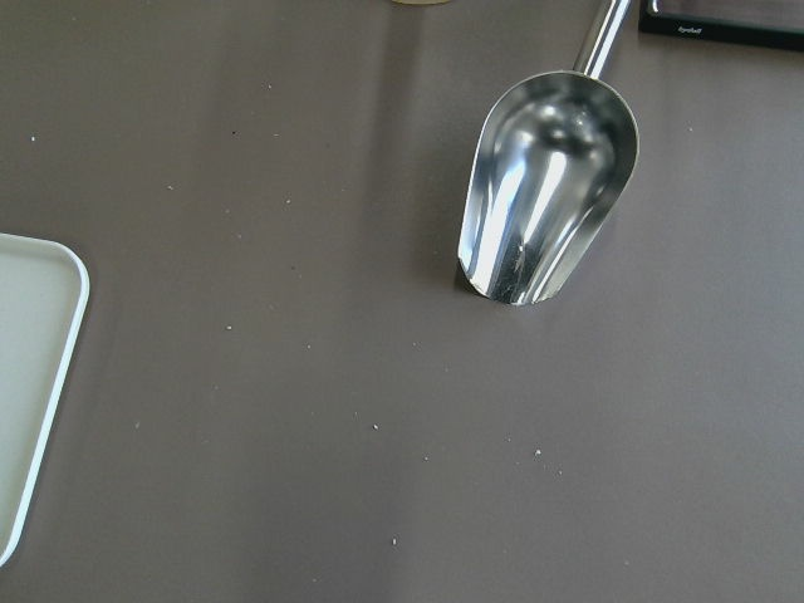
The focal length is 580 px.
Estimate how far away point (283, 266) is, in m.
0.395
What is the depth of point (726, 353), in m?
0.369
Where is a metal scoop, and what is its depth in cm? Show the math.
Location: (543, 202)
Endpoints: (490, 109), (623, 187)
Size in pixels = sqrt((623 - 490)**2 + (187 - 109)**2) = 154 px
Physical size ~ 9.7 cm
Distance = focal length * physical size / size in pixels = 580 * 9.7 / 154 = 36.5 cm
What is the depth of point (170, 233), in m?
0.404
